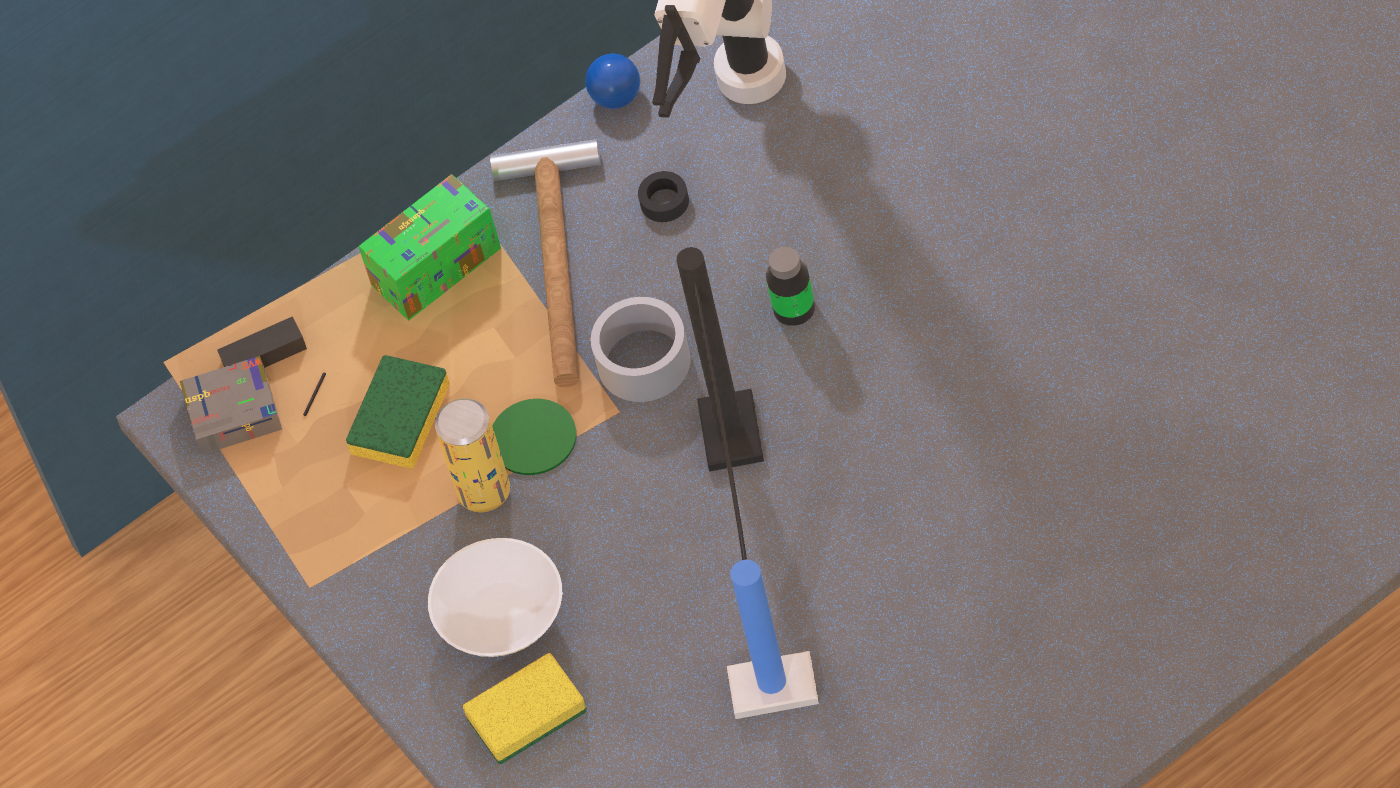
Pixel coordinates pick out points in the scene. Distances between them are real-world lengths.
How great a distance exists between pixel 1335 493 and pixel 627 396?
0.705m

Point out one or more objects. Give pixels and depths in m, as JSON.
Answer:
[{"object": "ball", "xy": [612, 81], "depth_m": 5.080}, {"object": "box", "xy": [230, 405], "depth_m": 4.950}]

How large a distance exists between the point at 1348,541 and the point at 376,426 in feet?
3.156

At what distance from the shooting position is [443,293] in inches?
197.84

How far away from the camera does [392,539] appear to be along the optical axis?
4876 mm

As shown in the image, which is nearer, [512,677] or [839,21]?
[512,677]

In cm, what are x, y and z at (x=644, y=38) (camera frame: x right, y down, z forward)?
(-6.5, -41.5, 580.5)

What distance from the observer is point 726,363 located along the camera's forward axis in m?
4.776

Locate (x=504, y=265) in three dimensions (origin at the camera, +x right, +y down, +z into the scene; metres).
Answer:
(-0.198, -0.130, 5.035)

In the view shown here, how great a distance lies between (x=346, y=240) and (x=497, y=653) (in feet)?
3.464

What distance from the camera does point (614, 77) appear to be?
507.9 centimetres

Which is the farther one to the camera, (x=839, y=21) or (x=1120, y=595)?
(x=839, y=21)

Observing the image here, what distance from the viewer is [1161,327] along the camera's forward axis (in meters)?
4.893

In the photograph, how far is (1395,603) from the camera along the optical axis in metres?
5.509

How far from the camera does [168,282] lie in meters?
5.528

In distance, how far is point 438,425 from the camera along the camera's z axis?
478.0 cm

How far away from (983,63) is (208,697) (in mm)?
1221
